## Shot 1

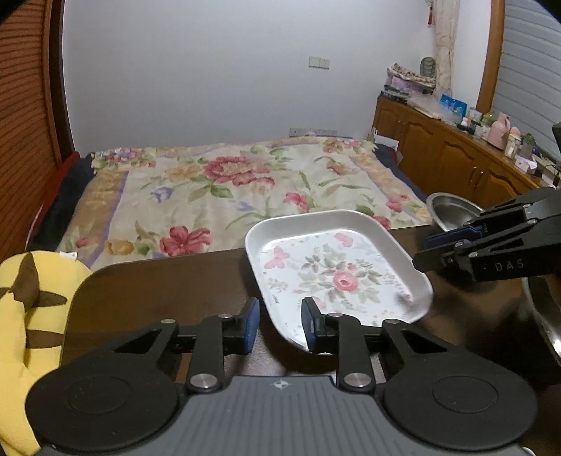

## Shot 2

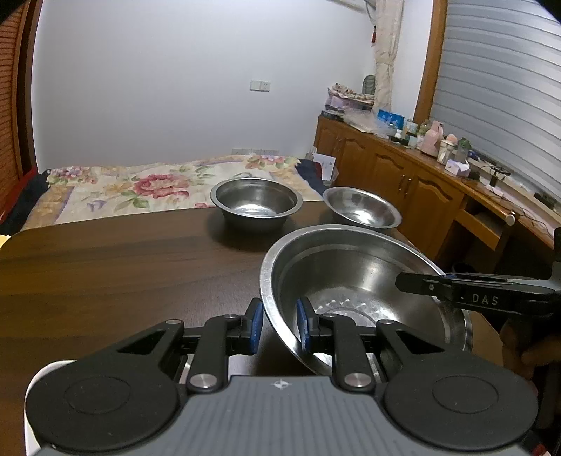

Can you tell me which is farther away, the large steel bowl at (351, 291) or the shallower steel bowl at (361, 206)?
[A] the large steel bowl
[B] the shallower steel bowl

B

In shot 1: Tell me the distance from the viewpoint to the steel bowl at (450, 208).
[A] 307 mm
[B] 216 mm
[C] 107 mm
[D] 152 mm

A

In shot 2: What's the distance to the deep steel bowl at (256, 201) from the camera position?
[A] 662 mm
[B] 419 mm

B

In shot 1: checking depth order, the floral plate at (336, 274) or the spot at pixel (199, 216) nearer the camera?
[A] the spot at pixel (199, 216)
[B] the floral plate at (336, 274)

B

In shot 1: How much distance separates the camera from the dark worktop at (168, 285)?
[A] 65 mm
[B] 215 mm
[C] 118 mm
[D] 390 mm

B

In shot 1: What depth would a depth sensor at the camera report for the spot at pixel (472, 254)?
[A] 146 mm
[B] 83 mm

A

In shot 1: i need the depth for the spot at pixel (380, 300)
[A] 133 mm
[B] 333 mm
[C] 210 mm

C

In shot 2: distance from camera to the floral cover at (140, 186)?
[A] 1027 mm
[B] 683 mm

A

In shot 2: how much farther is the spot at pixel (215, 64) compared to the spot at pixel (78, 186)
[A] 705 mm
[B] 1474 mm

A

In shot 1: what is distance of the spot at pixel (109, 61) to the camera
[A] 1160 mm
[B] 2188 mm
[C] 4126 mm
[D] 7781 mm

A

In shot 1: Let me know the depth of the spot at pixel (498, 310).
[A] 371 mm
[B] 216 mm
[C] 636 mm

B

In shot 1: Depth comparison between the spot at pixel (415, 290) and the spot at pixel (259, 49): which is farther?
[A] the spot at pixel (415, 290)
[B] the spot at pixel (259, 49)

B

